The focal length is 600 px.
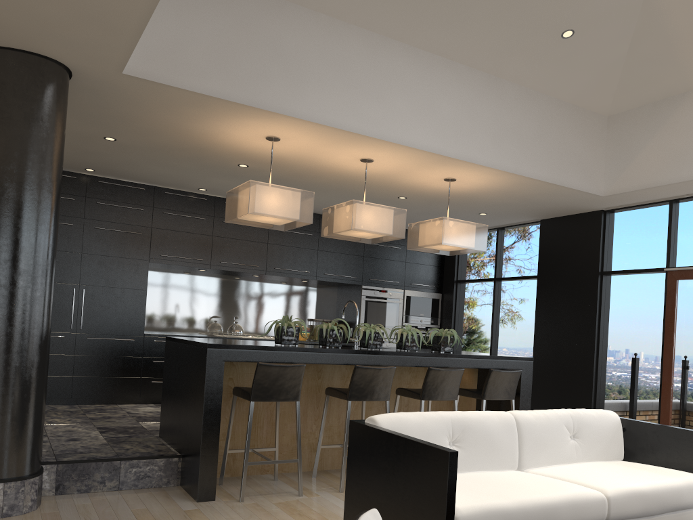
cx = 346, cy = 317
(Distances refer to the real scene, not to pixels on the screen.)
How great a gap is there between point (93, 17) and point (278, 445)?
3283 millimetres

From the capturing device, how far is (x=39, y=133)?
3.57m

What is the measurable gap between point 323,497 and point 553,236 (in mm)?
4590

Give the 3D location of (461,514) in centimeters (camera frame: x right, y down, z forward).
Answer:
(48, 82, 248)

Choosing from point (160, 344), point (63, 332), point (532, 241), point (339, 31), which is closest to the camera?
point (339, 31)

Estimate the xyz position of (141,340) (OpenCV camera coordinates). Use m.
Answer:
(-2.33, 0.26, 6.81)

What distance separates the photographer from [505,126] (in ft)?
17.7

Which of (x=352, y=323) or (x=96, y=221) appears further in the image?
(x=352, y=323)

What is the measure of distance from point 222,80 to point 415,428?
2.68 m

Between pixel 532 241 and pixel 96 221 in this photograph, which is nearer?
pixel 96 221

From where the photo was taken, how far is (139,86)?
394cm

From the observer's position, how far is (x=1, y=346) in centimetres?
348

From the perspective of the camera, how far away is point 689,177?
533 cm

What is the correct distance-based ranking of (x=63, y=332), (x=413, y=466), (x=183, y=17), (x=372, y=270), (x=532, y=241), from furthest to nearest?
(x=372, y=270) → (x=532, y=241) → (x=63, y=332) → (x=183, y=17) → (x=413, y=466)

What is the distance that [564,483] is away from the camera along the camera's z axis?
3.04 m

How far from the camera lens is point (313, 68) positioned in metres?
4.41

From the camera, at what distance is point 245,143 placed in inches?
199

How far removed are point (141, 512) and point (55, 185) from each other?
2093mm

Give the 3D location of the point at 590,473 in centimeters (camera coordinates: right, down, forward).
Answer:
(135, 87, 332)

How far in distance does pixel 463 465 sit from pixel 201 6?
3381 mm

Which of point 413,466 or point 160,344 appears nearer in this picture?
point 413,466

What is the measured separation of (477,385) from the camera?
6.01 m

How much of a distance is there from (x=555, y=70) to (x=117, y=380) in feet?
17.9
